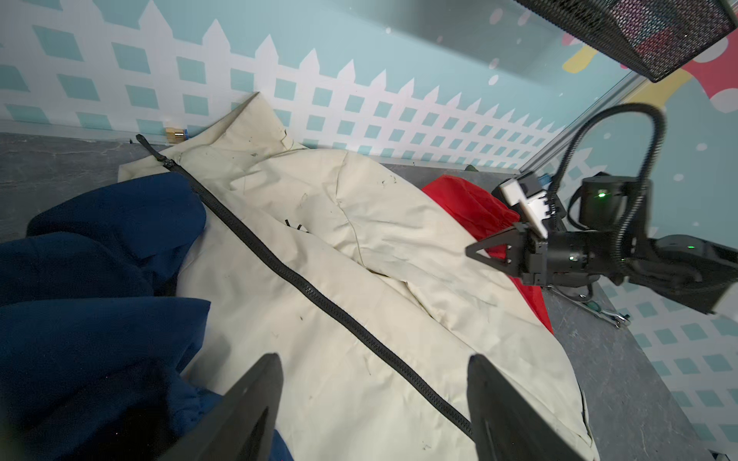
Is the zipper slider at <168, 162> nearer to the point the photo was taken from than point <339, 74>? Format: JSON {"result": true}
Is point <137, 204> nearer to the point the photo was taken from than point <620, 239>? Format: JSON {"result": true}
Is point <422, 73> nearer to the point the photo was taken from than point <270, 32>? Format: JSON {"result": false}
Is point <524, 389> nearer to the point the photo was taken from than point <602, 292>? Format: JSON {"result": true}
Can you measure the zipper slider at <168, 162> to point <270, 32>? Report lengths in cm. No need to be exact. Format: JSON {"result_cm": 21}
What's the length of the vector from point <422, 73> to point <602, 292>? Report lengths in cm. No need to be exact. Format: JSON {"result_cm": 68}
